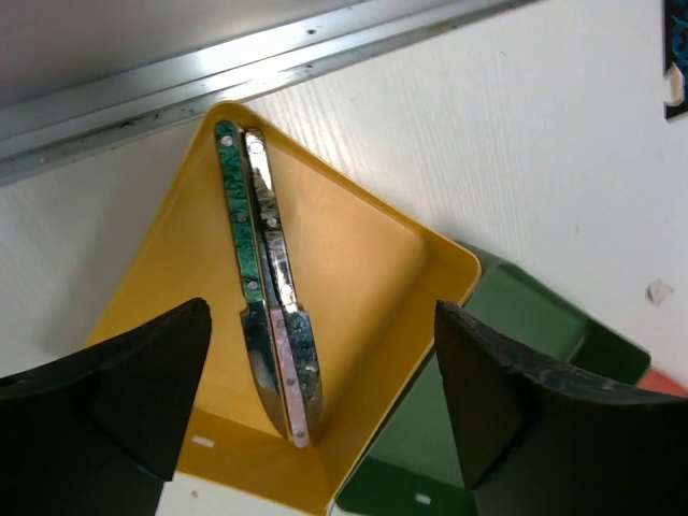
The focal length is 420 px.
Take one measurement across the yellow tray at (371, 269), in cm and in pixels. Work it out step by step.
Physical size ≈ 18.8 cm
Edges: (143, 244), (391, 404)
Size in the image = sqrt((391 - 143)^2 + (404 - 244)^2) = 295 px
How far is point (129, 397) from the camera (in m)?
0.094
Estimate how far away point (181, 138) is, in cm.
25.1
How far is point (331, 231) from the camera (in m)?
0.288
